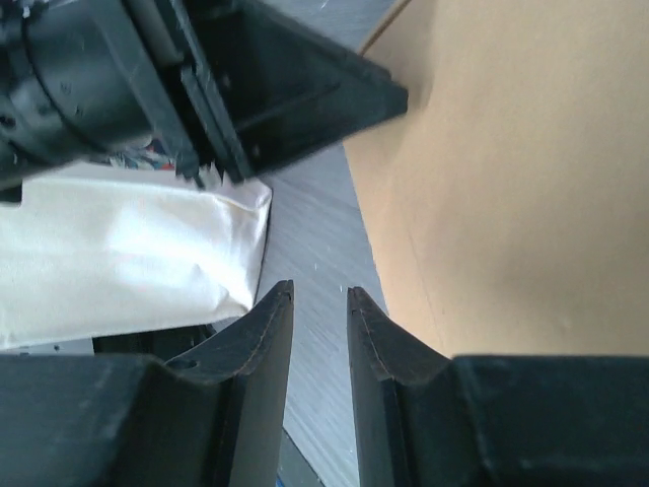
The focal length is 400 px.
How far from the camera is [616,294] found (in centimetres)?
13.1

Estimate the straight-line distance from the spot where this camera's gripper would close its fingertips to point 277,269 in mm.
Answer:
228

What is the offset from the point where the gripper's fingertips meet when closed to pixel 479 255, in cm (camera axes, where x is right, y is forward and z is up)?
(6.9, 2.1, 1.3)

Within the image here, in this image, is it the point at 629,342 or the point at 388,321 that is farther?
the point at 629,342

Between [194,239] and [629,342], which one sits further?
[194,239]

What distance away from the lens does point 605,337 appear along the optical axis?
0.135 meters

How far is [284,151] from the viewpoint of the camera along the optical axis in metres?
0.171

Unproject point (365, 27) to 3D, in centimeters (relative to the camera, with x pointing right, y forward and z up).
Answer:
(2.6, 26.0, 14.2)

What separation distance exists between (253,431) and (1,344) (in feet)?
1.148

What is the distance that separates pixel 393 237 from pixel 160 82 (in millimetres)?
130

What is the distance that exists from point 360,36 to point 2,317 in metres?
0.342

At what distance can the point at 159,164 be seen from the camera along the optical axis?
36.6cm

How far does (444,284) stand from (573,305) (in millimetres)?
56

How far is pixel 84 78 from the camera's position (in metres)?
0.140

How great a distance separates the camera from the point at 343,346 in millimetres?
301

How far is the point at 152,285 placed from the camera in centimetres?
36.1

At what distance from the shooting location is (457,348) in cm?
18.2

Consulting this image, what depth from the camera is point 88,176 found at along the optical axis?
303mm

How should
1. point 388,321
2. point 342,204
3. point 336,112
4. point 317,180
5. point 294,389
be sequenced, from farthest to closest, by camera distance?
point 294,389 > point 317,180 > point 342,204 > point 336,112 > point 388,321

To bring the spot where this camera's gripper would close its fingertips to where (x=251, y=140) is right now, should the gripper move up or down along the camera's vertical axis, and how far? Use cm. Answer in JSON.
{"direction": "up", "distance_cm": 6.0}

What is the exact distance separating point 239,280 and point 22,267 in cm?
17.5

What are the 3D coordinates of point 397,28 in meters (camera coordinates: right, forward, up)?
(0.036, 0.198, 0.108)

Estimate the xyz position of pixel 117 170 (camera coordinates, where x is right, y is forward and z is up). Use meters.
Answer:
(-0.169, 0.320, 0.058)

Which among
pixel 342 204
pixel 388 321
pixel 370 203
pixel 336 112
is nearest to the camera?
pixel 388 321

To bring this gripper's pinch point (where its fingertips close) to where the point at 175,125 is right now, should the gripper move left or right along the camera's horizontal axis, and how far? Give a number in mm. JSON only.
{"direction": "left", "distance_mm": 52}

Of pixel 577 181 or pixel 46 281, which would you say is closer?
pixel 577 181
